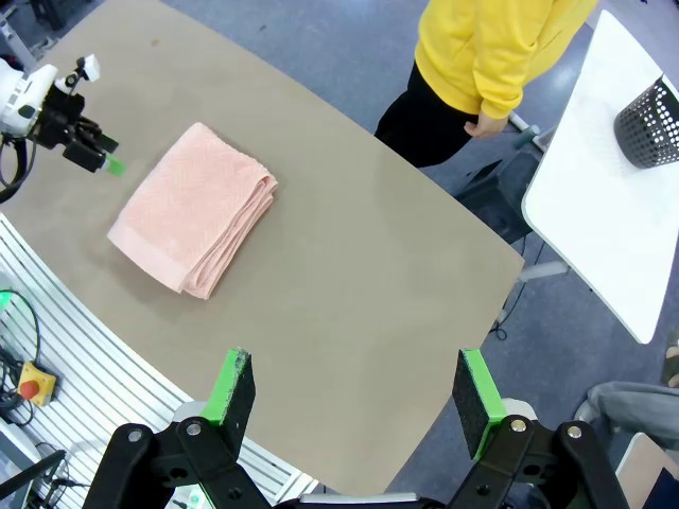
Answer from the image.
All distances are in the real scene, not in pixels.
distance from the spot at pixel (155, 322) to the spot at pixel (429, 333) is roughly 19.6 inches
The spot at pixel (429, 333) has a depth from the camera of 27.5 inches.
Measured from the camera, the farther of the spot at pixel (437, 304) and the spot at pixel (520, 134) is the spot at pixel (520, 134).
